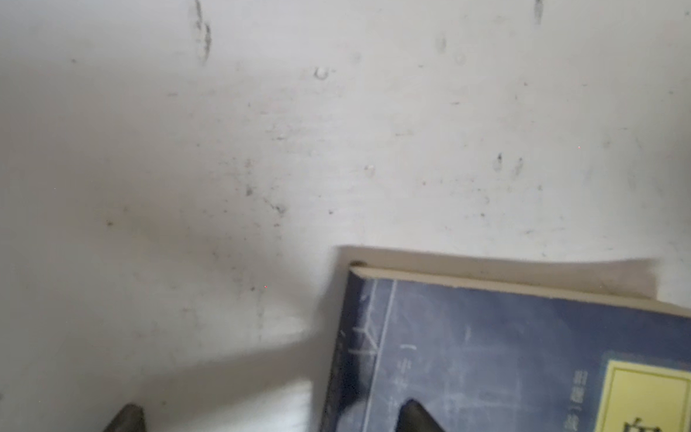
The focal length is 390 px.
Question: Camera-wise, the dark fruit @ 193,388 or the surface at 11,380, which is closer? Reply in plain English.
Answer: I can't tell, because I don't see any dark fruit.

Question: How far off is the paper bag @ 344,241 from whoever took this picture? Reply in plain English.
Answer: I can't find the paper bag in this picture.

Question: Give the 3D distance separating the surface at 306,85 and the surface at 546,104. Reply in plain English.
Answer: The distance is about 3.0 inches.

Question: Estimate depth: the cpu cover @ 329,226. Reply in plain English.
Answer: I can't tell, because I don't see any cpu cover.

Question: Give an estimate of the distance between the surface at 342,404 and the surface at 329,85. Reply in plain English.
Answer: The distance is about 3.0 inches.

